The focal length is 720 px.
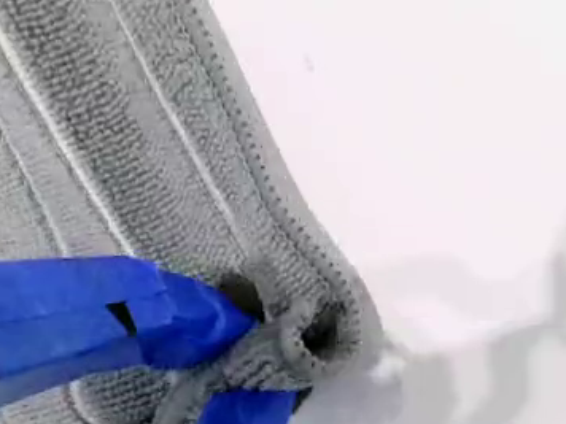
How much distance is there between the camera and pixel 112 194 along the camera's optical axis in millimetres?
166

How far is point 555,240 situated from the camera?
0.434ft

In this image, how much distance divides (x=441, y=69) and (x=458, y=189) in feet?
0.076

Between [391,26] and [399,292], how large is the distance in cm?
5.3

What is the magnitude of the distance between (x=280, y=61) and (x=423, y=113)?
3.1cm

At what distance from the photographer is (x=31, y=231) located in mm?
173

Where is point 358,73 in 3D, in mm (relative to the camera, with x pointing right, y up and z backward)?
(15, 27, -145)

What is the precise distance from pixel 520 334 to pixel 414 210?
3.3 cm

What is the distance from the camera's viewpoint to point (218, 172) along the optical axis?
15.9 centimetres

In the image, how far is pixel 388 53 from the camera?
0.468 ft

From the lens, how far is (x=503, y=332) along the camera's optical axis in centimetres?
13.9

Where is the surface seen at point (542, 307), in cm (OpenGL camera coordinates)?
(5.1, -1.8, -13.5)

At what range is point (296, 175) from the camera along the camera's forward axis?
0.153m

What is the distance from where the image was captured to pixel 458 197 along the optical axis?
14.1 centimetres

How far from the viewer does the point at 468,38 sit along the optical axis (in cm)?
13.7

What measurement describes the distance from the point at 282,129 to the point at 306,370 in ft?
0.166

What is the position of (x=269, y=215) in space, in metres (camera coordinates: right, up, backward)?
(-0.003, -0.001, -0.155)

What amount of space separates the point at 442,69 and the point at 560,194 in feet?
0.106
